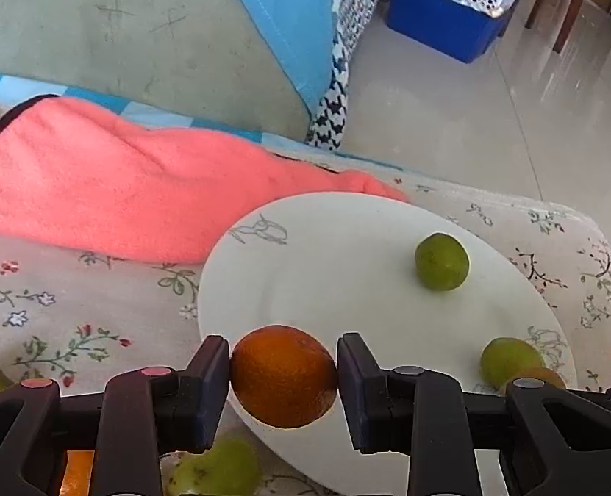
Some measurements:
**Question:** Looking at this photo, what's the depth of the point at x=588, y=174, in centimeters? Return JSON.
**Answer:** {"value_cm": 130.9}

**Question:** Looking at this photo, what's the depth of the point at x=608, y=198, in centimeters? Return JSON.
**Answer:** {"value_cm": 124.5}

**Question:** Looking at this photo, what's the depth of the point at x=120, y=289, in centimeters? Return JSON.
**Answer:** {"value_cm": 26.7}

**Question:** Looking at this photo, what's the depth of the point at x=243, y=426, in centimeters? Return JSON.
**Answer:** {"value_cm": 22.5}

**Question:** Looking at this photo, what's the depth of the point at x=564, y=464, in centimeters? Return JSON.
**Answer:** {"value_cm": 6.8}

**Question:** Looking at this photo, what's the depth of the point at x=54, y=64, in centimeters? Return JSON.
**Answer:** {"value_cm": 41.6}

